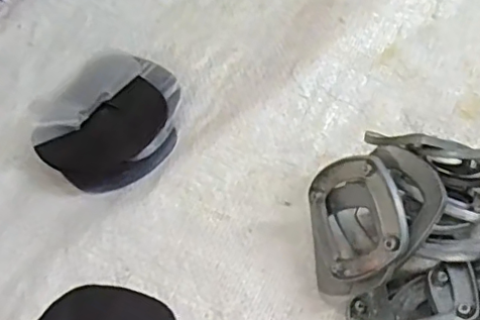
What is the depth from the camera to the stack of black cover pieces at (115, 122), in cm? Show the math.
Opposite edges: (167, 69), (65, 178)
Actual span across the view ≈ 9.8 cm
Apparent span = sqrt((167 - 65)^2 + (178 - 69)^2) = 149 px
Focal length ≈ 600 px
Depth = focal length * actual span / apparent span = 600 * 9.8 / 149 = 39.5 cm
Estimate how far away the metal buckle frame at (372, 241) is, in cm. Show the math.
Opposite edges: (345, 157), (345, 295)
Actual span across the view ≈ 7.2 cm
Apparent span = 295 - 157 = 138 px
Depth = focal length * actual span / apparent span = 600 * 7.2 / 138 = 31.3 cm
